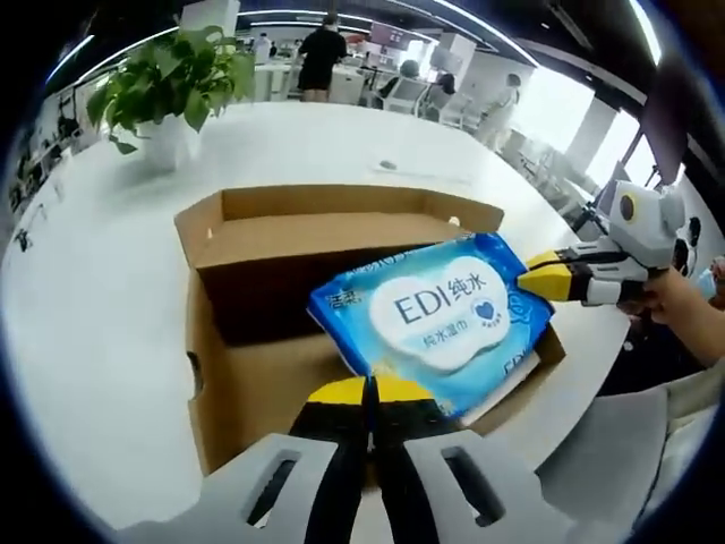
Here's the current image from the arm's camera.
1. Using depth, how far is the open cardboard box located at (244,373) from the spot at (397,109)?
Best guess: 2.890 meters.
2. Is the spot at (437,228) nearer to the point the photo was taken from than the open cardboard box located at (244,373)? Answer yes or no.
no
3. Which is the more faraway one, the spot at (397,109) or the spot at (298,390)?
The spot at (397,109) is the farther one.
4. Which lies at the greater depth: the spot at (542,270) or the spot at (214,364)?
It's the spot at (542,270).
5. Along the viewing direction, how far away is the spot at (313,96)?
The spot at (313,96) sits about 2.084 meters away.
6. What depth does the camera see the spot at (263,113) at?
It's about 0.602 meters away.
7. dist the spot at (542,270) to the spot at (437,228)?
Approximately 0.135 meters.
